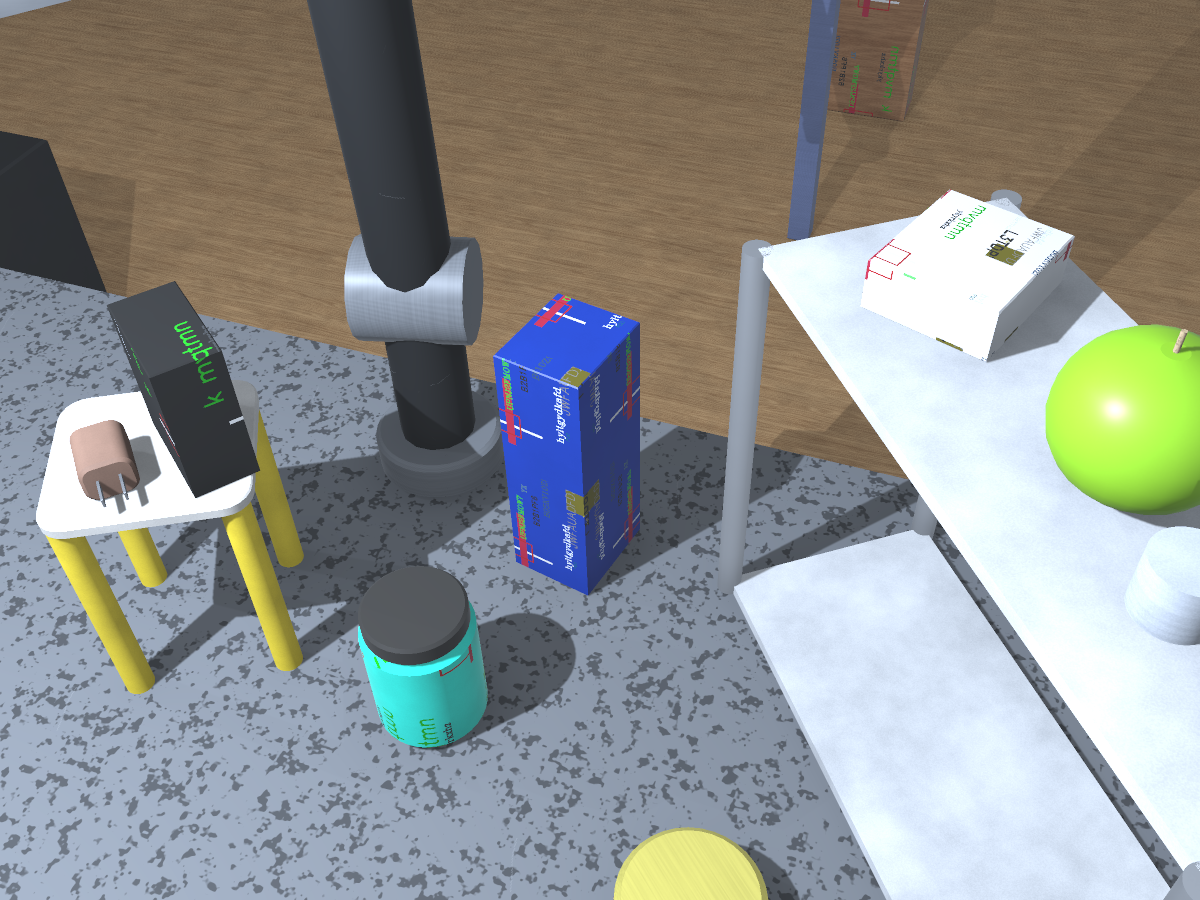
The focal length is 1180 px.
Depth comparison of the box at (966,273) and the jar at (423,656): the farther is the jar.
From the viewpoint of this photo, the spot at (1009,839) is 0.694 m away.
Along the camera's viewing axis, the spot at (761,242) is 0.646 m out.
The estimated distance from the spot at (1130,657) to the jar at (423,656) is 0.390 m.
The range offset of the spot at (666,448) beyond the spot at (963,689) is 0.178 m.
distance from the box at (966,273) to the spot at (666,448) is roughly 0.404 m
Relative to the camera, the spot at (821,329) sits at a depth of 0.591 m.
Measured from the camera, the farther of the spot at (69,573) and the spot at (1130,657) is the spot at (69,573).
